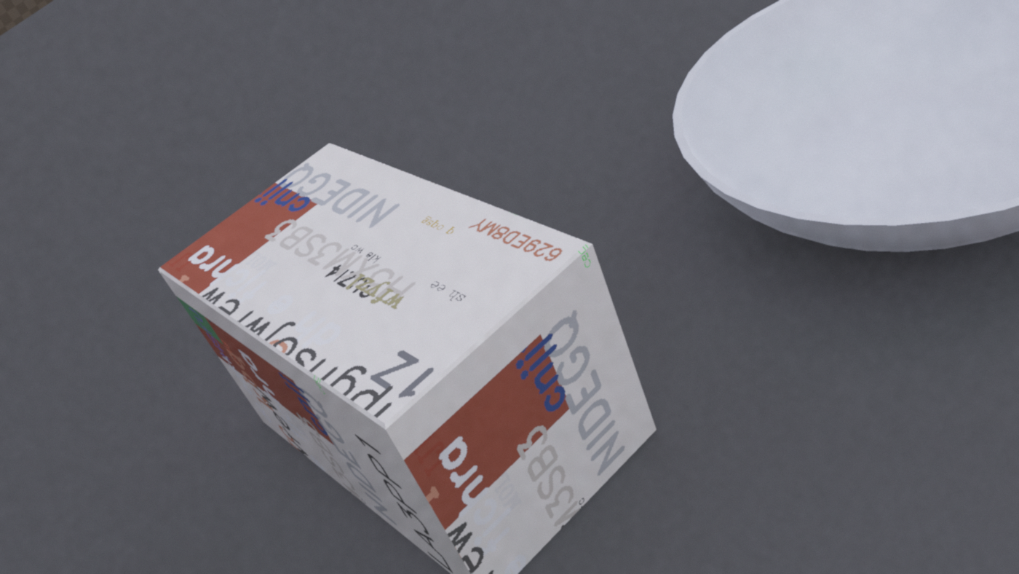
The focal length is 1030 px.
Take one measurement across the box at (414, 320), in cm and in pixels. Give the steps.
True size ≈ 14.0 cm
Edge pixels: (273, 184), (594, 493)
Apparent size = sqrt((594 - 273)^2 + (493 - 184)^2) = 446 px
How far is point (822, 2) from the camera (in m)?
0.390
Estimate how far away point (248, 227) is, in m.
0.317
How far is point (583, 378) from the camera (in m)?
0.271
